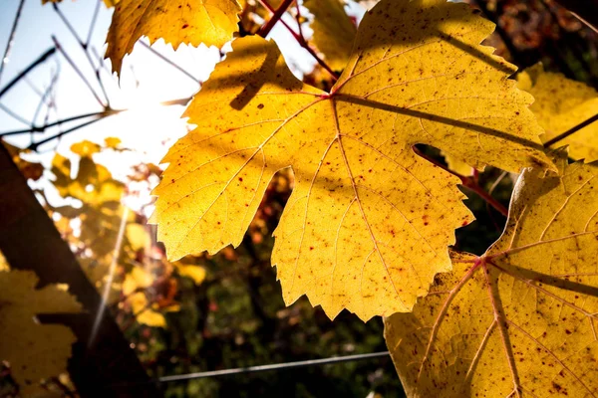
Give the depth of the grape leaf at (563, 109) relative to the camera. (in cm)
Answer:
31.4 centimetres
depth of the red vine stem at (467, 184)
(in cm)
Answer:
27.5 centimetres
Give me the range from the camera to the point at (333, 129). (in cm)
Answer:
23.9 centimetres
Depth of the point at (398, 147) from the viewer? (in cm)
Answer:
23.1 centimetres
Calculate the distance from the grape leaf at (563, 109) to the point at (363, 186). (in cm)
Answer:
13.5 centimetres
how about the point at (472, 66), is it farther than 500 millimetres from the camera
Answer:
no
